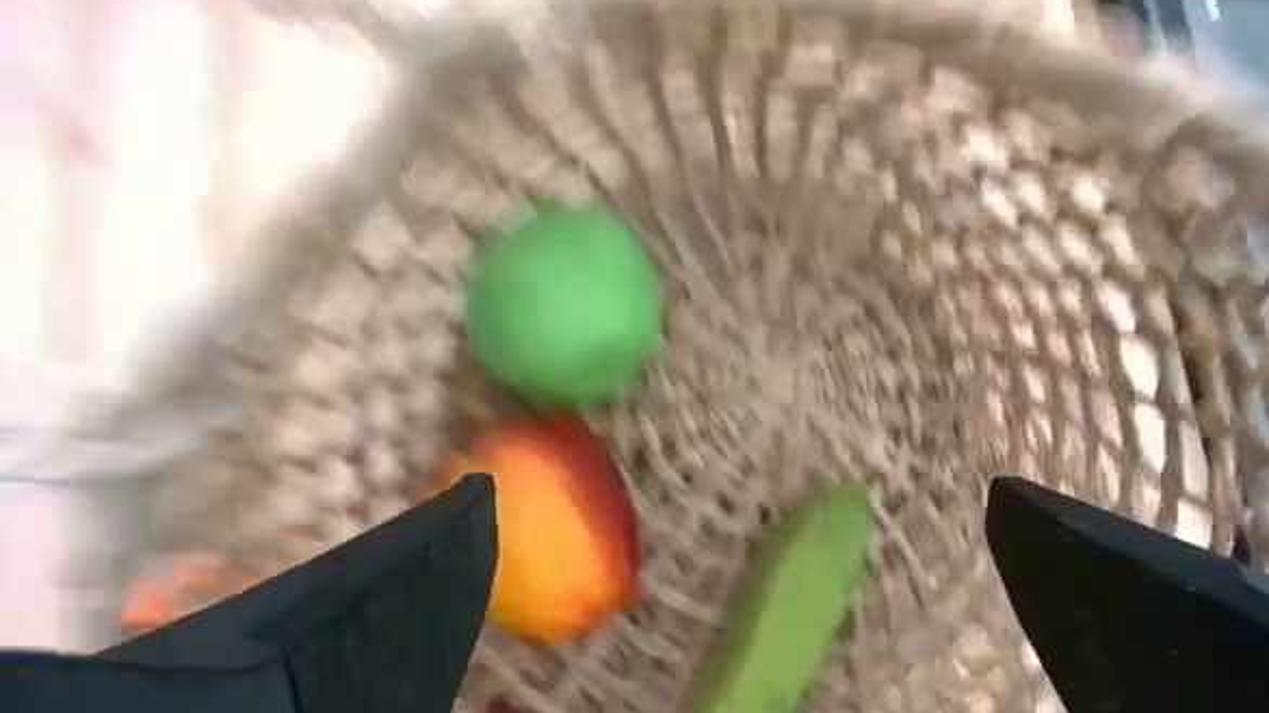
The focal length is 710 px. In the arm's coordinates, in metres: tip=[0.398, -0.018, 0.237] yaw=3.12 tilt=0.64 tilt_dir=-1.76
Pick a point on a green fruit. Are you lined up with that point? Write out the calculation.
Green fruit: at (566, 300)
Spot straight below the gripper: (650, 549)
Offset right in the picture: about -0.039 m
Offset up in the picture: about 0.087 m
Picture right, in the arm's axes = (cos(yaw), sin(yaw)) = (cos(3.12), sin(3.12)) = (-1.000, 0.022)
Picture up, in the arm's axes = (-sin(yaw), cos(yaw)) = (-0.022, -1.000)
Move = offset right * picture right + offset up * picture up = -0.039 * (-1.000, 0.022) + 0.087 * (-0.022, -1.000) = (0.037, -0.088) m
New position = tip + move = (0.398, -0.018) + (0.037, -0.088) = (0.435, -0.106) m
Distance to move = sqrt(0.037^2 + (-0.088)^2) = 0.095 m
Lined up (within 0.02 m)? 0.095 >= 0.02, so no
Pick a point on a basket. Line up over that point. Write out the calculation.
Basket: at (1018, 276)
Spot straight below the gripper: (650, 549)
Offset right in the picture: about 0.159 m
Offset up in the picture: about 0.119 m
Picture right, in the arm's axes = (cos(yaw), sin(yaw)) = (cos(3.12), sin(3.12)) = (-1.000, 0.022)
Picture up, in the arm's axes = (-sin(yaw), cos(yaw)) = (-0.022, -1.000)
Move = offset right * picture right + offset up * picture up = 0.159 * (-1.000, 0.022) + 0.119 * (-0.022, -1.000) = (-0.162, -0.116) m
New position = tip + move = (0.398, -0.018) + (-0.162, -0.116) = (0.236, -0.134) m
Distance to move = sqrt((-0.162)^2 + (-0.116)^2) = 0.199 m
Lined up to begin with (within 0.02 m)? 0.199 >= 0.02, so no
